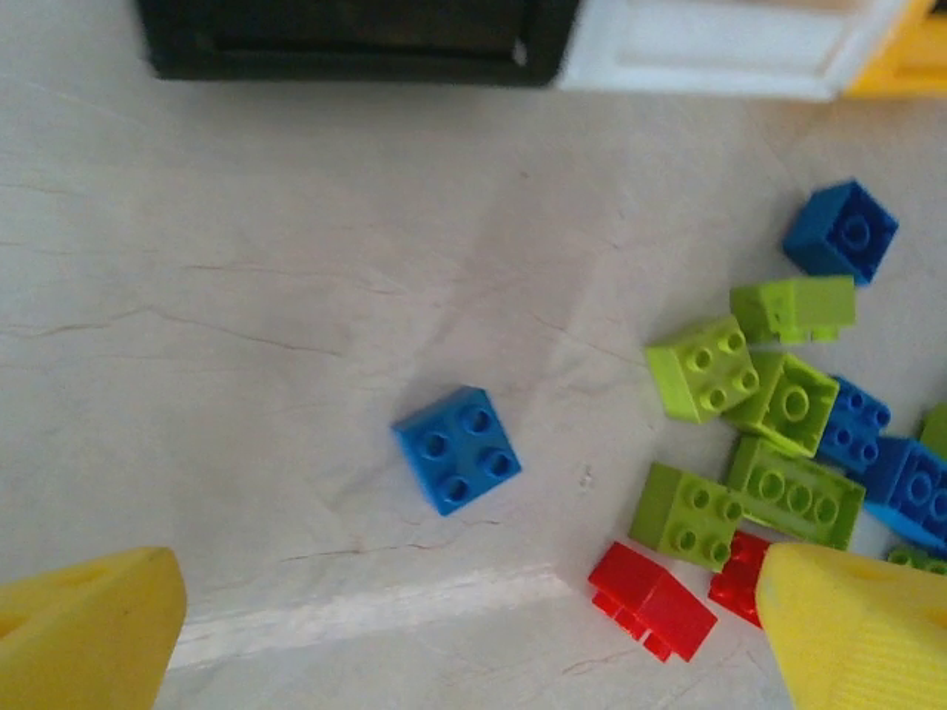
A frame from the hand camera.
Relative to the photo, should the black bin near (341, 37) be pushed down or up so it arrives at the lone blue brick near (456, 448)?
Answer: Down.
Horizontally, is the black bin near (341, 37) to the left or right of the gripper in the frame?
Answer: Left.
